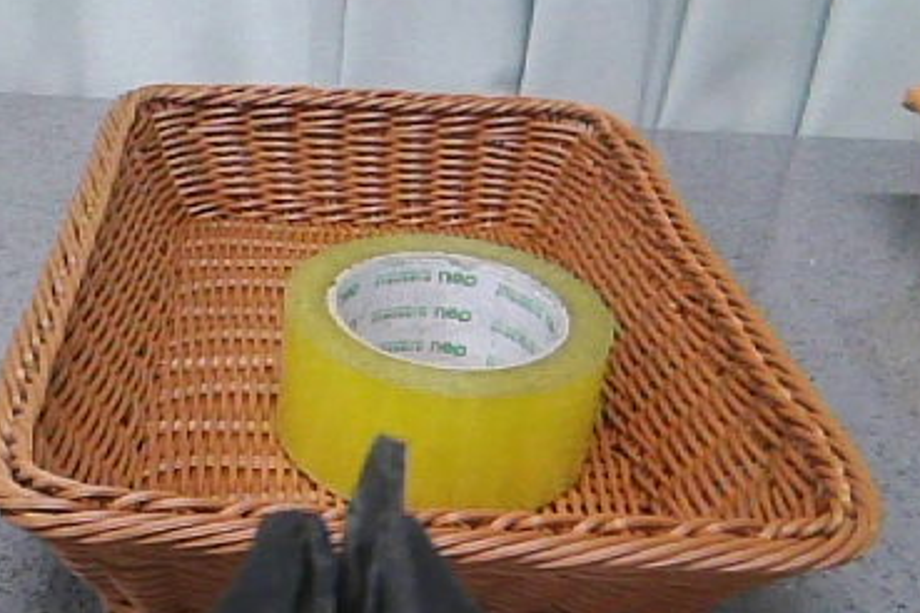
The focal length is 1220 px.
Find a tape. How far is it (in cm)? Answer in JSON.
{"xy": [464, 347], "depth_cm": 45.5}
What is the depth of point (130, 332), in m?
0.449
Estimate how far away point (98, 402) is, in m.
0.398
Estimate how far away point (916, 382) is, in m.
0.517
